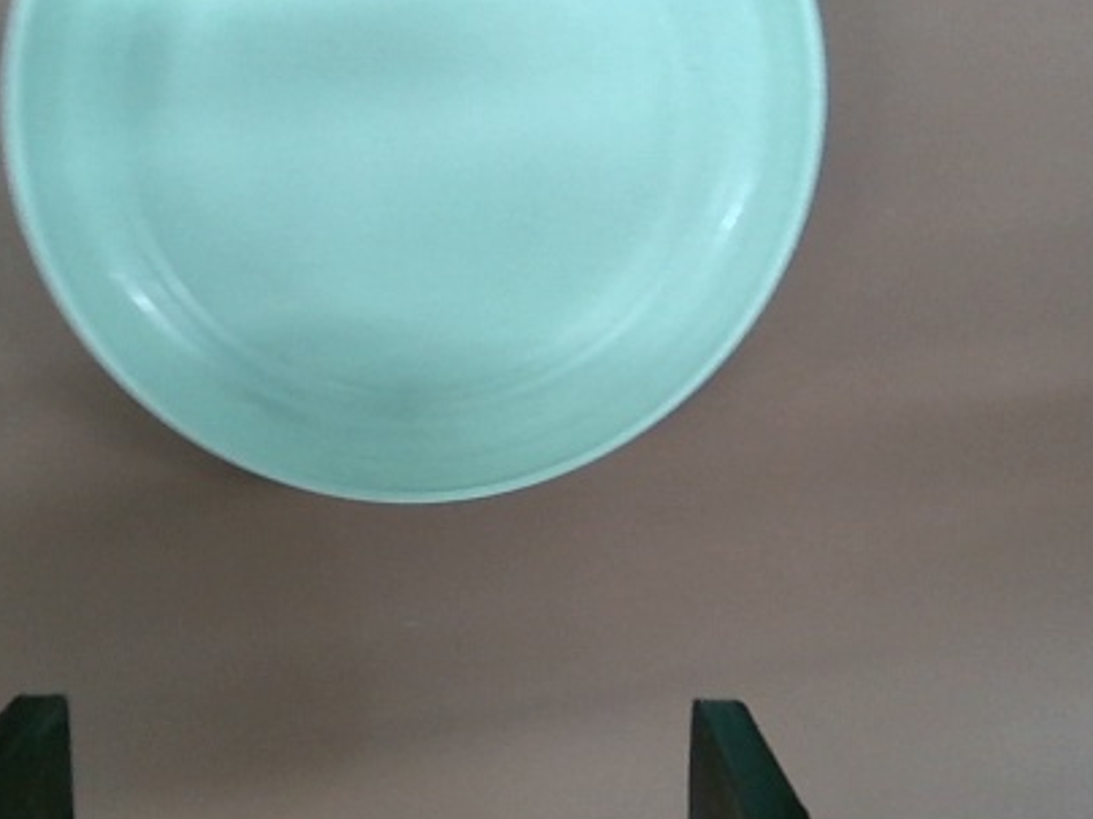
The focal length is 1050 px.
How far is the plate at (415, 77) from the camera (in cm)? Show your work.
Actual size ≈ 19.6 cm
Edge pixels: (4, 95), (823, 95)
Size in the image = 823 − 4 = 819 px
Distance = focal length × actual size ÷ size in the image = 1050 × 19.6 ÷ 819 = 25.1 cm
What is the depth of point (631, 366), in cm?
29.4
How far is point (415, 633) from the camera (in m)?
0.339
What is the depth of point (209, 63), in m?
0.260
